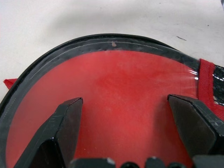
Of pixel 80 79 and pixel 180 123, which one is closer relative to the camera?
pixel 180 123

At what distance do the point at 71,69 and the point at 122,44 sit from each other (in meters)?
0.055

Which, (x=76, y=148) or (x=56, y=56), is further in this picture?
(x=56, y=56)

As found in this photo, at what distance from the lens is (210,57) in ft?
0.501

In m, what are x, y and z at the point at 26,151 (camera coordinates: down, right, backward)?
(0.027, -0.034, -0.055)

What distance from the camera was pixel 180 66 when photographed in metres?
0.121

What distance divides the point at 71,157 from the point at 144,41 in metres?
0.117

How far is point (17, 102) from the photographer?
110 mm

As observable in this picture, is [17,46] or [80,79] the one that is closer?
[80,79]

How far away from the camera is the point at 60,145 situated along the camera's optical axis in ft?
0.205

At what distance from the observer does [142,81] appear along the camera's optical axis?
0.119 meters

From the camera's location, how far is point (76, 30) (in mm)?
193

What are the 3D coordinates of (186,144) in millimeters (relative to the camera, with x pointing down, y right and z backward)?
(33, 42, -77)

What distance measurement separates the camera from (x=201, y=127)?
0.067 m

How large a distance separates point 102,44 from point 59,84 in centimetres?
5.8

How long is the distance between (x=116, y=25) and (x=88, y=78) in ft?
0.351

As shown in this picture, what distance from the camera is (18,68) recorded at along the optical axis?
0.158 metres
